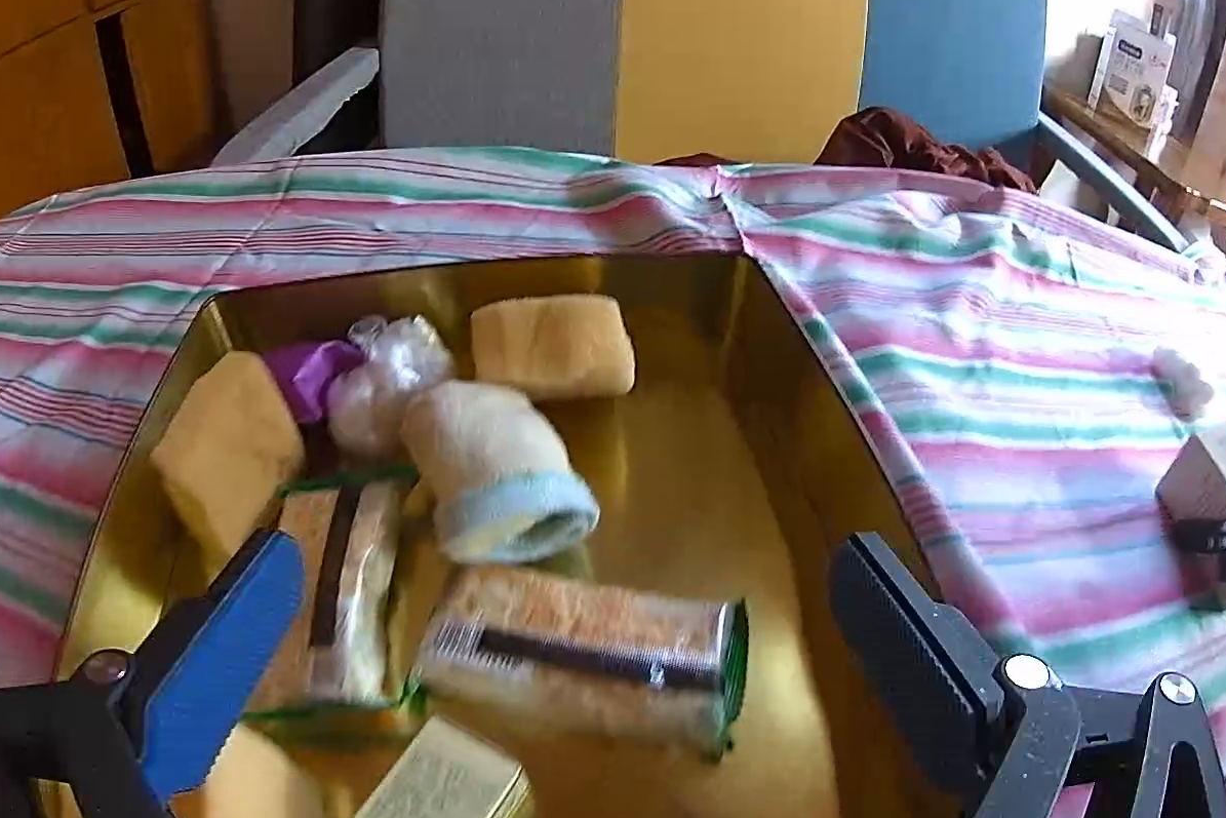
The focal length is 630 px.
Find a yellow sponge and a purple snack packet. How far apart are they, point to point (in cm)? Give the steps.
Yellow sponge: pixel (548, 348), depth ~ 25.2 cm
Purple snack packet: pixel (303, 366), depth ~ 26.0 cm
Offset across the image ~ 10.8 cm
Depth offset = 26.0 - 25.2 = 0.8 cm
Straight-line distance = sqrt(offset across the image**2 + depth offset**2) = sqrt(10.8**2 + 0.8**2) = 10.8 cm
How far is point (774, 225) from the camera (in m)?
0.414
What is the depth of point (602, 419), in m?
0.286
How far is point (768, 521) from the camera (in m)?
0.243
